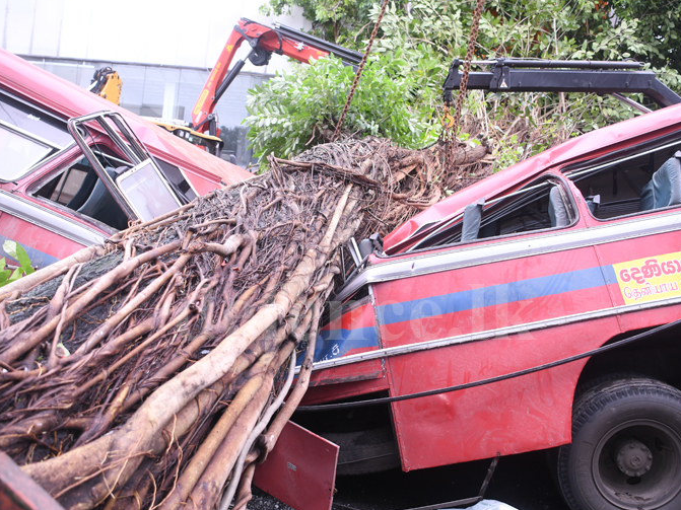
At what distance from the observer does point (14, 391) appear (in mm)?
1583

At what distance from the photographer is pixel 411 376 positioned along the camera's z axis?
301 cm

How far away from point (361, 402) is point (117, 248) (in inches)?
60.9

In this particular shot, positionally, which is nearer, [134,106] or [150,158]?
[150,158]

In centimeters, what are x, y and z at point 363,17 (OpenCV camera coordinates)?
(62, -624, 1426)

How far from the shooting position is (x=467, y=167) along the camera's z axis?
6.24 meters

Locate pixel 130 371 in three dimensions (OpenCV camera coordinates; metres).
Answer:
(-0.73, 0.41, 1.86)

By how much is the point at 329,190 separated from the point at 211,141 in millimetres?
7264

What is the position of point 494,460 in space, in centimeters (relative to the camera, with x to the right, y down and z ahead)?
(88, 117, 298)

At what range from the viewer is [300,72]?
251 inches

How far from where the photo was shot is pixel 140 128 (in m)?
5.36

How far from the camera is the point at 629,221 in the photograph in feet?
9.83

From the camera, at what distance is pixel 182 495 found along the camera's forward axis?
172 cm

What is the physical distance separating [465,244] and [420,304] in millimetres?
443

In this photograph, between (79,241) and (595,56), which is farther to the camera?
(595,56)

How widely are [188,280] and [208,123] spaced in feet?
33.0

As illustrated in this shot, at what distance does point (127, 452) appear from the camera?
151cm

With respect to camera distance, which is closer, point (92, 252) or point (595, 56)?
point (92, 252)

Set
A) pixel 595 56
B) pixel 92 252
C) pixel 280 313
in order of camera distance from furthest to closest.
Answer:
pixel 595 56
pixel 92 252
pixel 280 313

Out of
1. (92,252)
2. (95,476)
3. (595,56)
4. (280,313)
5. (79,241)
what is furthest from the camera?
(595,56)

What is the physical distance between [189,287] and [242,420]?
665 mm

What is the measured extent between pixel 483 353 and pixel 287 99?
4217 mm

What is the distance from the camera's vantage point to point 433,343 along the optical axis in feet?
9.82
